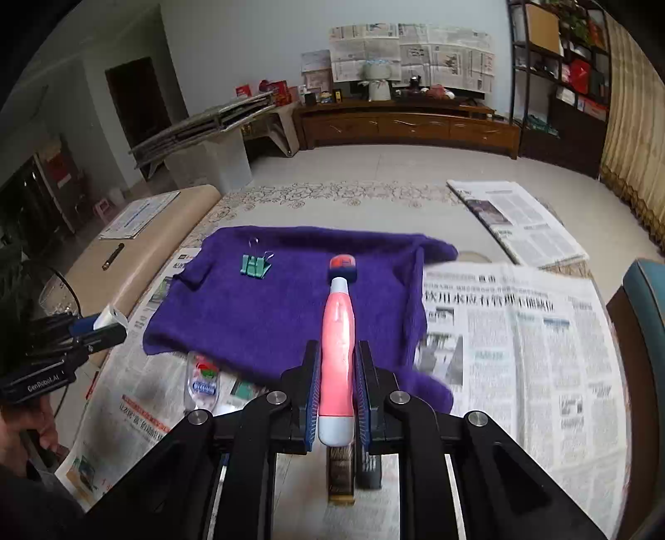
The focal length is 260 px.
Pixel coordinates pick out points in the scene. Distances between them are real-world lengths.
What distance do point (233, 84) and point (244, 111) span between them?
4.122ft

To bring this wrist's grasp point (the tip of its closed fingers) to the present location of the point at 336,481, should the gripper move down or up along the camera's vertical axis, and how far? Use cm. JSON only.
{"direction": "down", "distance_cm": 12.9}

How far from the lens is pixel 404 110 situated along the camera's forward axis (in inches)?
62.80

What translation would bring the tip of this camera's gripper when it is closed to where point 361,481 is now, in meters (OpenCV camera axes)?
(0.019, 0.128, 0.036)

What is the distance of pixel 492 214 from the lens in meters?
0.381

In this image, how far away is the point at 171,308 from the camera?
303 mm

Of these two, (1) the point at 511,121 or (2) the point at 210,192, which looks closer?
(2) the point at 210,192

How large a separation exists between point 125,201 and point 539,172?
4283mm

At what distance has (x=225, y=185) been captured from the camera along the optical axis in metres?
1.439

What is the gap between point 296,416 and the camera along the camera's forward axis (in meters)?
0.069

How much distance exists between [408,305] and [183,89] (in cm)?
328.6

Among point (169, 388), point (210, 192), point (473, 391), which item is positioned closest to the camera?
point (473, 391)

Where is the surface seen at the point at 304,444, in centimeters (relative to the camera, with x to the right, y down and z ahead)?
(-0.9, 4.4, 6.0)

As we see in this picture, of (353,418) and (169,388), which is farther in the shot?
(169,388)

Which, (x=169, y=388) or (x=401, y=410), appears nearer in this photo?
(x=401, y=410)

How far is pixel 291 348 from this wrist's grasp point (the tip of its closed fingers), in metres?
0.151

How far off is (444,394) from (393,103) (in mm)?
1982

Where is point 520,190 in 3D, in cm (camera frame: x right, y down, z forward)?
(41.0, -20.8, 43.6)

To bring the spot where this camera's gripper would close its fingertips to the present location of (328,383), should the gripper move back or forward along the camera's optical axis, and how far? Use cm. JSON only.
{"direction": "back", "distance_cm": 2.5}

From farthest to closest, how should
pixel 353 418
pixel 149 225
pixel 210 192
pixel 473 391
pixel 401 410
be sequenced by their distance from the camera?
pixel 210 192, pixel 149 225, pixel 473 391, pixel 353 418, pixel 401 410

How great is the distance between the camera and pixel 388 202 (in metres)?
0.446

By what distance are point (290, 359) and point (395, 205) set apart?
32.2 cm

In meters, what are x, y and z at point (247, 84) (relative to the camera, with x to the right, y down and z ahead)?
(-0.868, -1.935, 1.815)

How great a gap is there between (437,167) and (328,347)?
1.687 meters

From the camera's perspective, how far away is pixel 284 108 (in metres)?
1.665

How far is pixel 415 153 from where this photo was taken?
1635mm

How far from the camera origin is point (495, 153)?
1.585m
